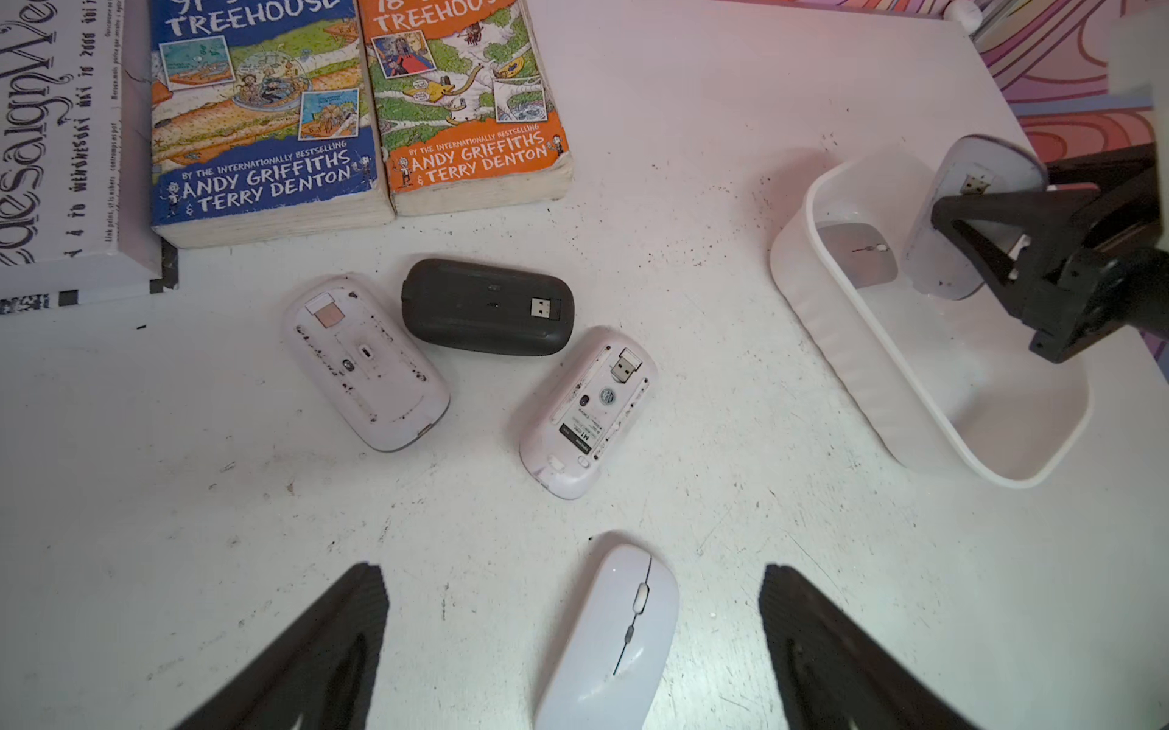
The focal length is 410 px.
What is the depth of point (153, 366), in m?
0.240
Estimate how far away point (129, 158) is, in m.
0.237
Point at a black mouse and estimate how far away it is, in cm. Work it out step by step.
Position in the image: (486, 308)
Edges: (401, 295), (573, 322)
Apparent size = sqrt((573 - 401)^2 + (322 - 295)^2) = 174 px
Real size: about 11.1 cm
Distance from the camera = focal length * real size / apparent size = 410 * 11.1 / 174 = 26.2 cm
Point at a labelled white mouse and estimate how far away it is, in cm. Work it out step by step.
Position in the image: (585, 412)
Edges: (542, 484), (634, 342)
Apparent size = sqrt((634 - 542)^2 + (484 - 342)^2) = 169 px
Real size: about 10.7 cm
Distance from the camera = focal length * real size / apparent size = 410 * 10.7 / 169 = 26.0 cm
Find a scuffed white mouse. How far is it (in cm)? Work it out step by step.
Position in the image: (366, 359)
Edges: (305, 291), (422, 434)
Apparent size = sqrt((422 - 305)^2 + (434 - 291)^2) = 185 px
Real size: about 11.3 cm
Distance from the camera = focal length * real size / apparent size = 410 * 11.3 / 185 = 25.0 cm
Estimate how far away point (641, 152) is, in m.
0.367
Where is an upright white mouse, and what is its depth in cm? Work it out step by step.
Position in the image: (613, 639)
Edges: (571, 631), (664, 668)
Apparent size = sqrt((664 - 571)^2 + (668 - 631)^2) = 100 px
Real size: about 5.7 cm
Distance from the camera = focal length * real size / apparent size = 410 * 5.7 / 100 = 23.4 cm
